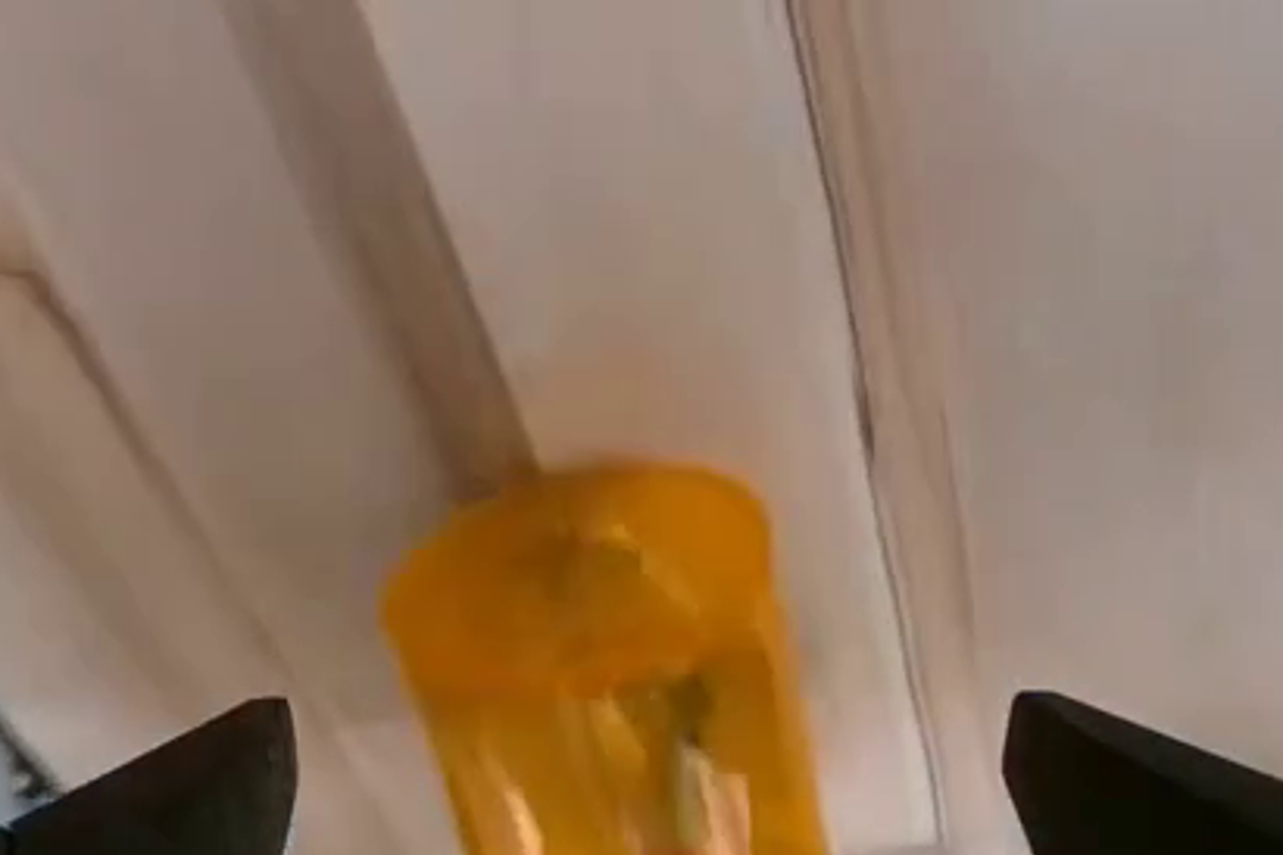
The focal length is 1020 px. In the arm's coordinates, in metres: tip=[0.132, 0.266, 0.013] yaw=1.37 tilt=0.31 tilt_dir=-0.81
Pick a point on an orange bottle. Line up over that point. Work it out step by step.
Orange bottle: pixel (625, 794)
Where the gripper would land: (669, 731)
Error right in the picture ~ -0.003 m
Error up in the picture ~ -0.001 m
Picture right, in the arm's axes = (cos(yaw), sin(yaw)) = (cos(1.37), sin(1.37)) = (0.199, 0.980)
Picture up, in the arm's axes = (-sin(yaw), cos(yaw)) = (-0.980, 0.199)
Move = error right * picture right + error up * picture up = -0.003 * (0.199, 0.980) + (-0.001) * (-0.980, 0.199) = (0.000, -0.003) m
Target = tip + move = (0.132, 0.266) + (0.000, -0.003) = (0.132, 0.263) m
Distance to move = sqrt(0.000**2 + (-0.003)**2) = 0.003 m
Lined up already (within 0.02 m)? 0.003 < 0.02, so yes
